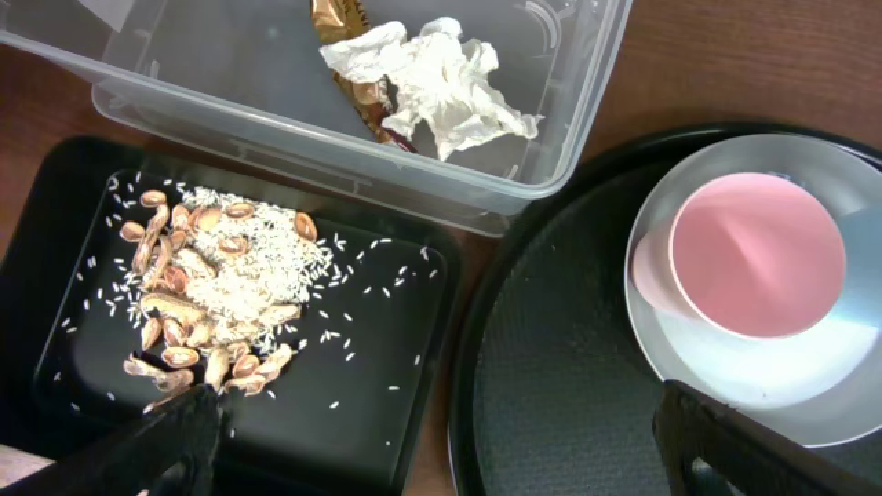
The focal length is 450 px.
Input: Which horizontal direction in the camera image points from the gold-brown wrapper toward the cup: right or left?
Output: Right.
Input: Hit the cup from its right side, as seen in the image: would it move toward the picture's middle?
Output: Yes.
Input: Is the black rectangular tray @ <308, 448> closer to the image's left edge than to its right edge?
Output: Yes.
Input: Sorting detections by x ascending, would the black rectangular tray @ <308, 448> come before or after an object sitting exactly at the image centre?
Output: Before.
